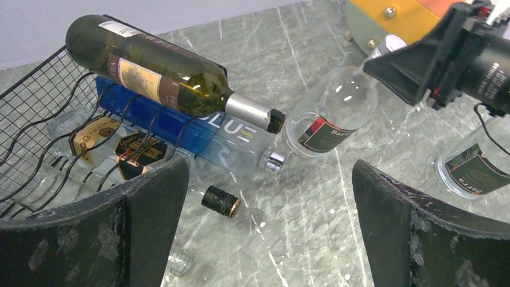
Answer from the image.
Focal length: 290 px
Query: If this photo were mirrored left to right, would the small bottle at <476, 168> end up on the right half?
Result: No
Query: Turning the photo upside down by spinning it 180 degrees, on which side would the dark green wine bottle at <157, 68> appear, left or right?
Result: Right
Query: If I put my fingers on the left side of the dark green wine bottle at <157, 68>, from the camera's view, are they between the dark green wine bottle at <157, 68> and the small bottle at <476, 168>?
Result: No
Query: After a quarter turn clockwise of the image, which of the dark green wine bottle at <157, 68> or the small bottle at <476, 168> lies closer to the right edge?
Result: The dark green wine bottle
